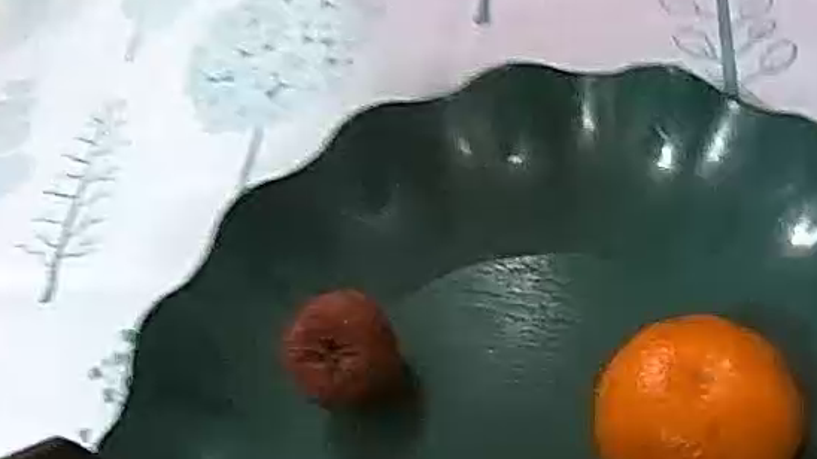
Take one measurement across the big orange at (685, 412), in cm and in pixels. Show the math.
Real size ≈ 4.6 cm
Edge pixels: (594, 433), (796, 387)
Size in pixels = √((796 - 594)² + (433 - 387)²) = 207 px
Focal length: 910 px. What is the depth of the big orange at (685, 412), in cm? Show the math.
Distance from the camera = focal length × real size / size in pixels = 910 × 4.6 / 207 = 20.2 cm
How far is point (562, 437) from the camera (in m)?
0.227
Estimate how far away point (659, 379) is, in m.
0.194
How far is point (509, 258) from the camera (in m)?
0.257
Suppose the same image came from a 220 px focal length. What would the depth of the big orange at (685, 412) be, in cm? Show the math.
Distance from the camera = focal length × real size / size in pixels = 220 × 4.6 / 207 = 4.9 cm
